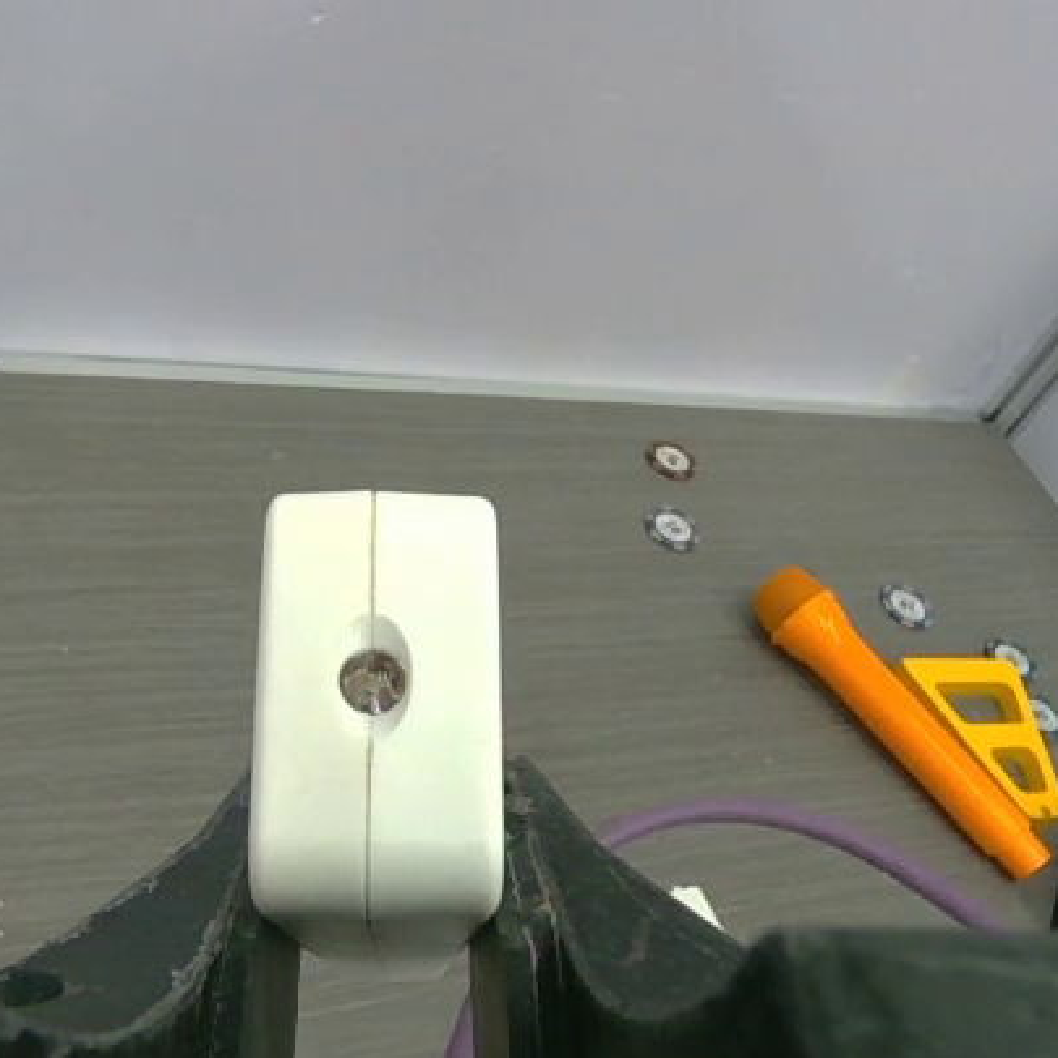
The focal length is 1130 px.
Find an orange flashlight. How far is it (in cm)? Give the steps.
Location: (795, 607)
Endpoints: (767, 583), (1046, 862)
Size in pixels = sqrt((1046 - 767)^2 + (862 - 583)^2) = 395 px
Actual size ≈ 23.2 cm
Depth = focal length * actual size / size in pixels = 1130 * 23.2 / 395 = 66.4 cm
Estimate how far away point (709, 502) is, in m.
0.830
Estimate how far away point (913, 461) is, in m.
0.944
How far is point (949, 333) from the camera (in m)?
0.962
